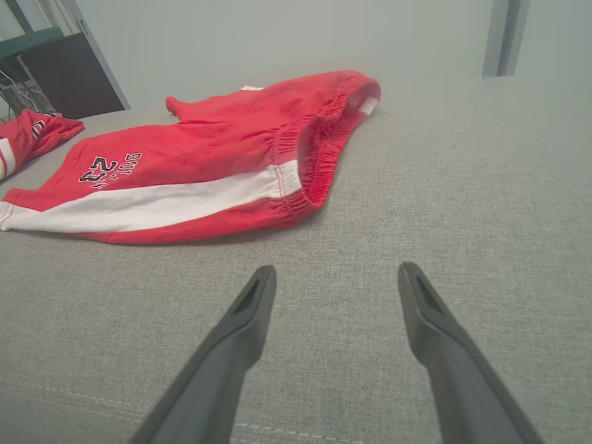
| pixel [177, 228] z-depth | 8.9 inches. |
| pixel [349, 26] z-depth | 25.0 inches. |
| pixel [391, 219] z-depth | 7.9 inches. |
| pixel [589, 426] z-depth | 4.2 inches. |
| pixel [192, 95] z-depth | 32.7 inches. |
